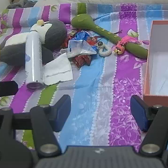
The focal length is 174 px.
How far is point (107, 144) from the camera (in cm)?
33.4
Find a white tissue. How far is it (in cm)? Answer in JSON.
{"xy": [59, 69], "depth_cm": 57.4}
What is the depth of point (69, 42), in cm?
59.0
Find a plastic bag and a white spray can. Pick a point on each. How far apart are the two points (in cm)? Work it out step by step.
Plastic bag: at (79, 49), depth: about 57.8 cm
White spray can: at (33, 60), depth: about 53.6 cm
Difference across the image: about 15.0 cm
Depth difference = 57.8 - 53.6 = 4.2 cm
Total distance = sqrt(difference across the image^2 + depth difference^2) = sqrt(15.0^2 + 4.2^2) = 15.6 cm
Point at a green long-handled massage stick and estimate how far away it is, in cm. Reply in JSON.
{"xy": [109, 34], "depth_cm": 65.7}
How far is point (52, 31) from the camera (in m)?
0.643
